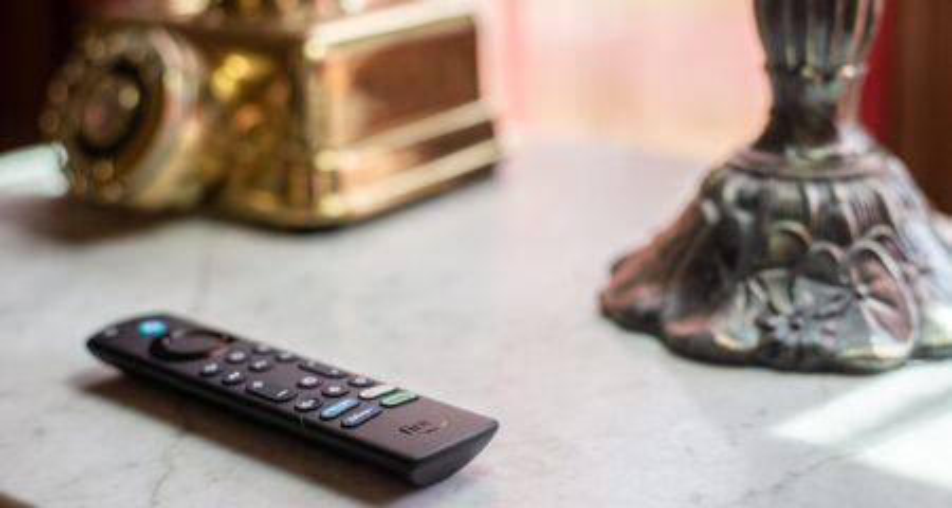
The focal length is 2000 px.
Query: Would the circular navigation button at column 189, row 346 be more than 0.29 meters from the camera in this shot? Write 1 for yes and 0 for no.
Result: 1
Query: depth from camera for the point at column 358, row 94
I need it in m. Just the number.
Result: 0.809
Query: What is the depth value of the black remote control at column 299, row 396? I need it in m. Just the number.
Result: 0.607
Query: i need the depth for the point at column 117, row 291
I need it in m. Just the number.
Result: 0.752
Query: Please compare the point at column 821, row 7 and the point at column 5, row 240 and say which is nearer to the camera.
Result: point at column 821, row 7
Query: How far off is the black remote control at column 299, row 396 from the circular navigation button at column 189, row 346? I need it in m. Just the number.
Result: 0.058
